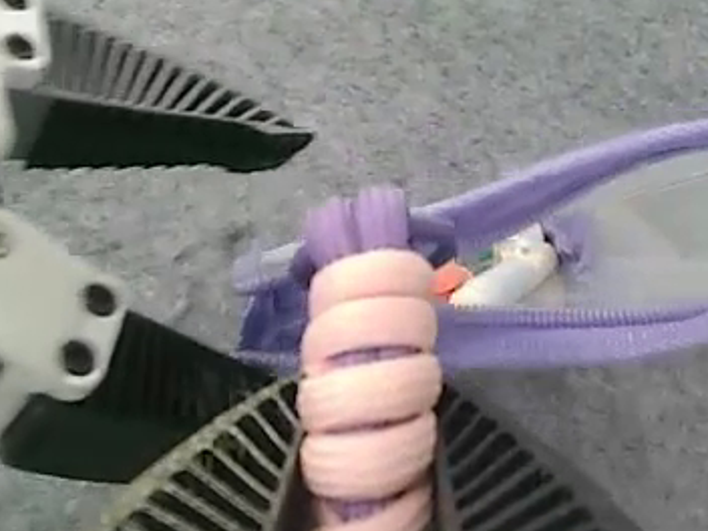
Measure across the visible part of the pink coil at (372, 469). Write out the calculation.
Physical size ~ 1.5 cm
Edge pixels: (300, 469), (427, 469)
Size in the image = 427 - 300 = 127 px
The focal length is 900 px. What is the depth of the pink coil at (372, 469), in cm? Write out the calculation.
Distance from the camera = focal length * physical size / size in the image = 900 * 1.5 / 127 = 10.6 cm
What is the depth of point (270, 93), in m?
0.419
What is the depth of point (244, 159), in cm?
19.4
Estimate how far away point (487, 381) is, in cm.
33.9
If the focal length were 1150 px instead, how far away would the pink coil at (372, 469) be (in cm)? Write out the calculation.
Distance from the camera = focal length * physical size / size in the image = 1150 * 1.5 / 127 = 13.6 cm
